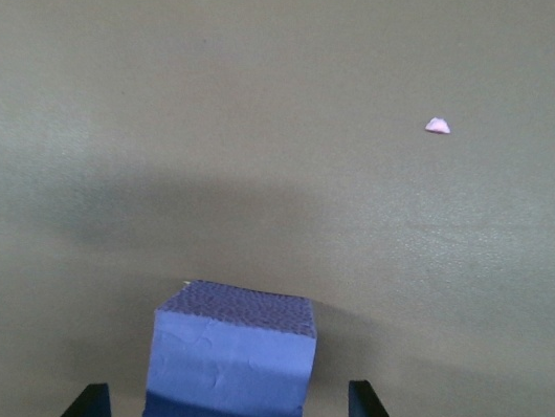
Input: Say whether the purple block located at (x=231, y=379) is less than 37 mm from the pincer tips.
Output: Yes
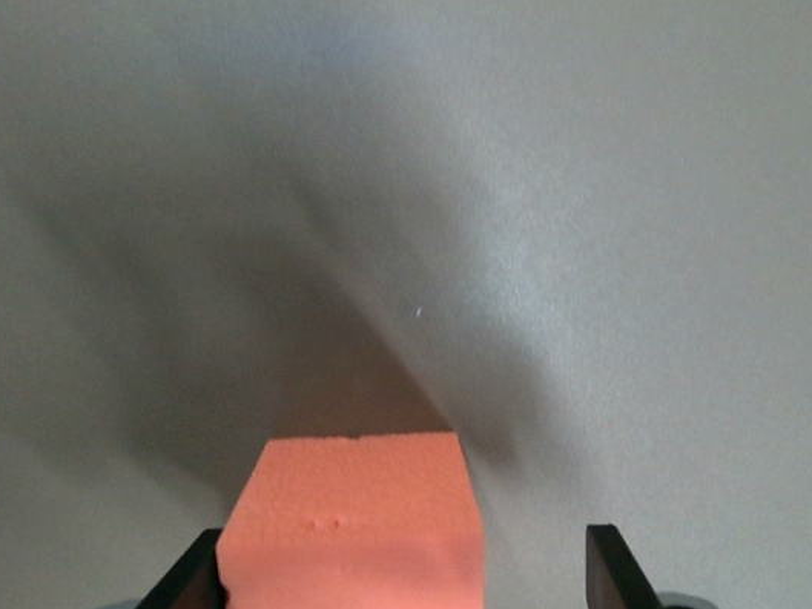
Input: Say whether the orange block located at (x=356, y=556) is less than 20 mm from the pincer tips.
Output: No
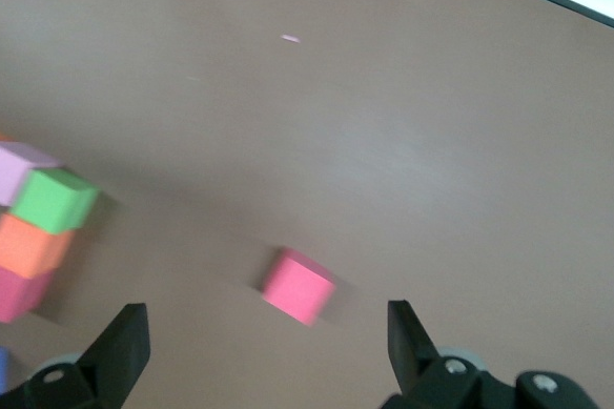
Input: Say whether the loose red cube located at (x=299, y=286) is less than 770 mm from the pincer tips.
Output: Yes
